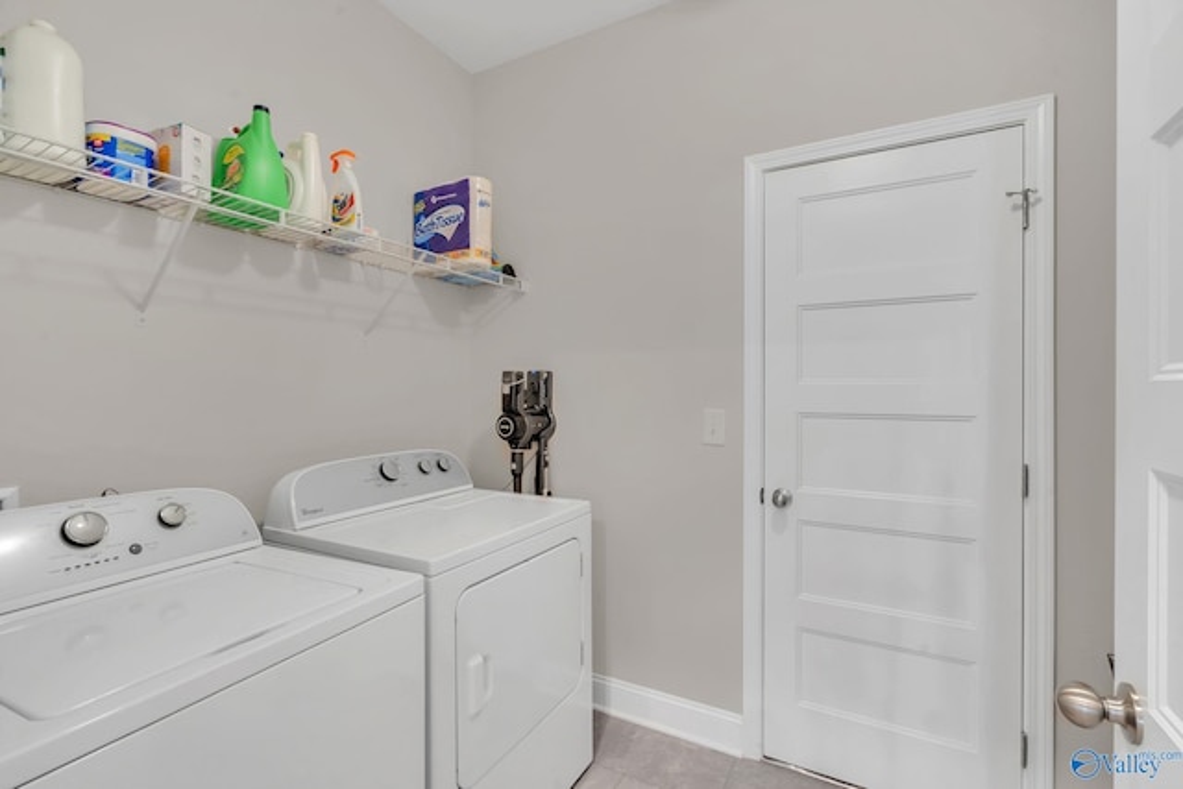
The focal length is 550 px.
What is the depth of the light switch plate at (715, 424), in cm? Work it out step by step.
Edge pixels: (714, 407), (714, 445)
True span ≈ 13.7 cm
Span in pixels = 445 - 407 = 38 px
Depth = focal length * true span / span in pixels = 550 * 13.7 / 38 = 198.3 cm
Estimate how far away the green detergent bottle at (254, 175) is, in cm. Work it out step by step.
Edge pixels: (260, 104), (247, 229)
True span ≈ 33.6 cm
Span in pixels = sqrt((260 - 247)^2 + (229 - 104)^2) = 126 px
Depth = focal length * true span / span in pixels = 550 * 33.6 / 126 = 146.7 cm
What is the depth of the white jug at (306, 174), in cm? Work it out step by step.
Edge pixels: (304, 132), (314, 225)
True span ≈ 27.5 cm
Span in pixels = sqrt((314 - 304)^2 + (225 - 132)^2) = 94 px
Depth = focal length * true span / span in pixels = 550 * 27.5 / 94 = 160.9 cm
